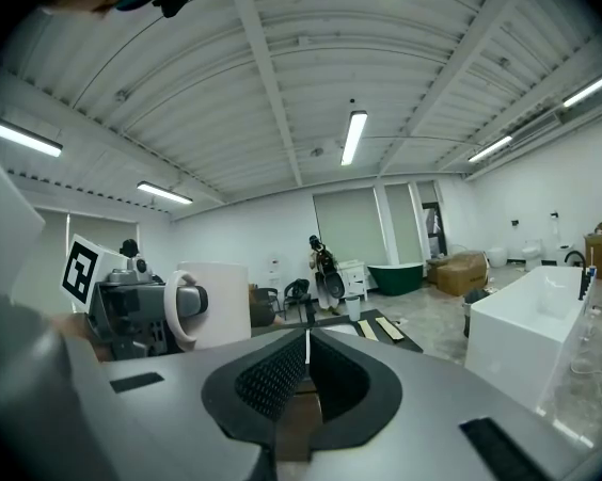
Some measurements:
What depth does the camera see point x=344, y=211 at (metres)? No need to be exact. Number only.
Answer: 3.7
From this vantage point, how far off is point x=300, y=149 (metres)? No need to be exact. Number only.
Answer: 2.6
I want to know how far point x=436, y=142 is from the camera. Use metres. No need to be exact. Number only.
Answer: 2.3
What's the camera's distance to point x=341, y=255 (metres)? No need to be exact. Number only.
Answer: 3.6
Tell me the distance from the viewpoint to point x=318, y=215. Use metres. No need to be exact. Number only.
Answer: 3.8
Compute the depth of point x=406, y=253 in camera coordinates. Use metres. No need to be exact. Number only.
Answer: 3.5
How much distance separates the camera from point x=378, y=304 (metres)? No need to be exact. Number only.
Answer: 2.6
